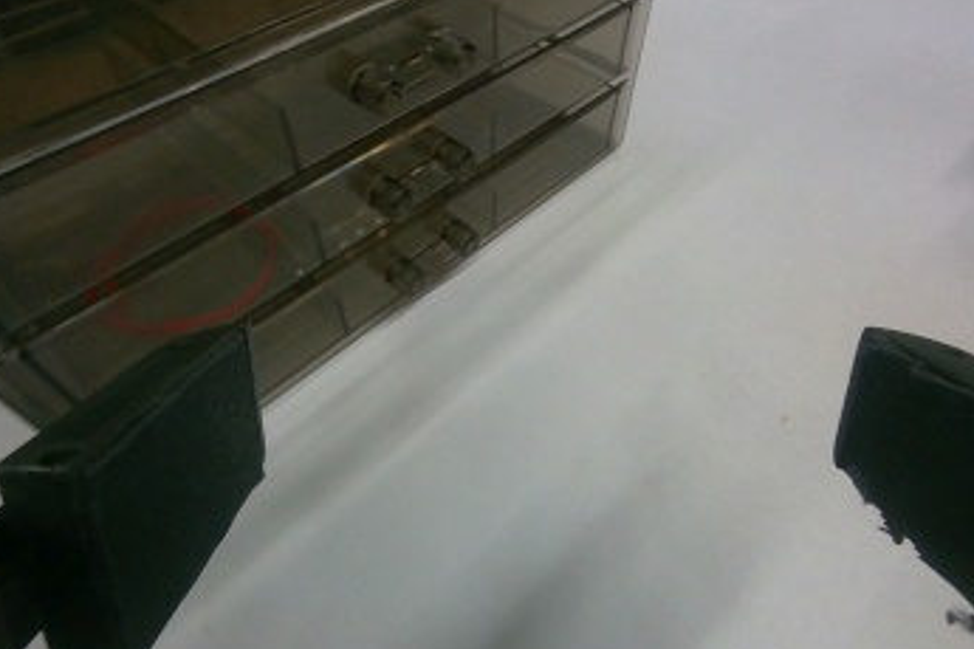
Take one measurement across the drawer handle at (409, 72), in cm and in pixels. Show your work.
Real span ≈ 3.6 cm
Opposite edges: (352, 100), (472, 42)
Apparent span = √((472 − 352)² + (100 − 42)²) = 133 px
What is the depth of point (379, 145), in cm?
16.9
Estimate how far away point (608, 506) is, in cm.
18.0
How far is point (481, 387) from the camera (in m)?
0.203
